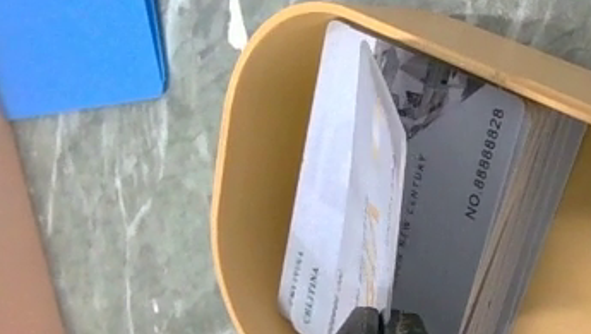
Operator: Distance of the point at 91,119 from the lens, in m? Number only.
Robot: 0.356
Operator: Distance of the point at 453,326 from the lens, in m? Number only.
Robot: 0.165
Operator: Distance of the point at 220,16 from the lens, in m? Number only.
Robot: 0.274
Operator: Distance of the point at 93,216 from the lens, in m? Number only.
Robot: 0.370
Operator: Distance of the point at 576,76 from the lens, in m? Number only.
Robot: 0.145
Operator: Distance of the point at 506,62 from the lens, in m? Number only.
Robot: 0.141
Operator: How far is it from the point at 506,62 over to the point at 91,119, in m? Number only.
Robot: 0.251
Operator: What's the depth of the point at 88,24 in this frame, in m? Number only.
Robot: 0.336
